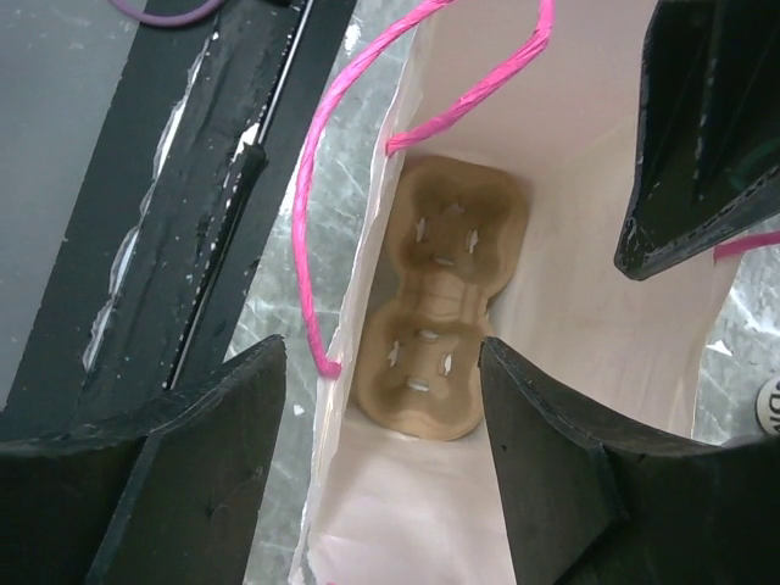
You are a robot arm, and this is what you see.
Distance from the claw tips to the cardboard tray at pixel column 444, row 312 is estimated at 9.0 in.
